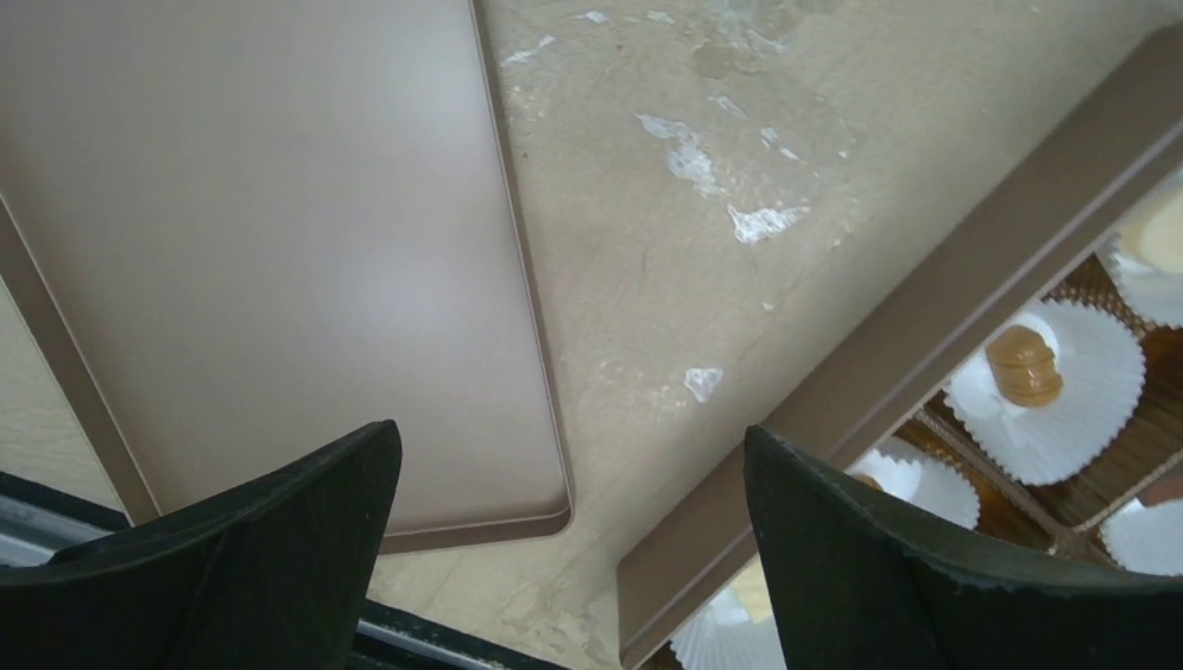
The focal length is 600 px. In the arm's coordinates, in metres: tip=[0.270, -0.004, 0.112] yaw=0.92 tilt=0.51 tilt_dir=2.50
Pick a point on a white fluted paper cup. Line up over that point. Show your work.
White fluted paper cup: pixel (1041, 440)
Where the gripper would land: (581, 313)
Error right in the picture: about 0.189 m
Error up in the picture: about -0.046 m
Picture right, in the arm's axes = (cos(yaw), sin(yaw)) = (cos(0.92), sin(0.92)) = (0.606, 0.796)
Picture up, in the arm's axes = (-sin(yaw), cos(yaw)) = (-0.796, 0.606)
Move = error right * picture right + error up * picture up = 0.189 * (0.606, 0.796) + (-0.046) * (-0.796, 0.606) = (0.151, 0.123) m
Target = tip + move = (0.270, -0.004) + (0.151, 0.123) = (0.421, 0.119) m
Length of the move = sqrt(0.151^2 + 0.123^2) = 0.195 m
Lined up already (within 0.02 m)? 0.195 >= 0.02, so no
